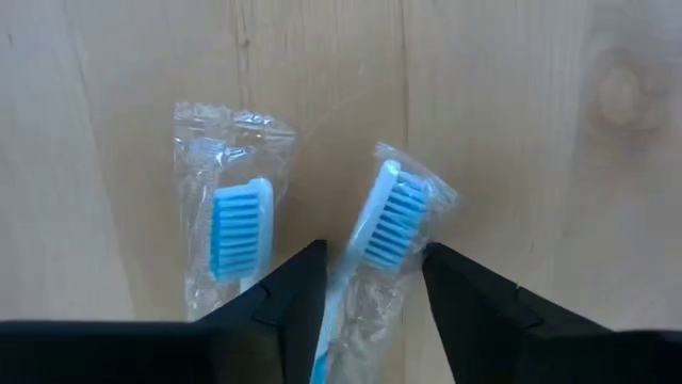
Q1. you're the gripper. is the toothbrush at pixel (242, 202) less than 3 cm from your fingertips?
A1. no

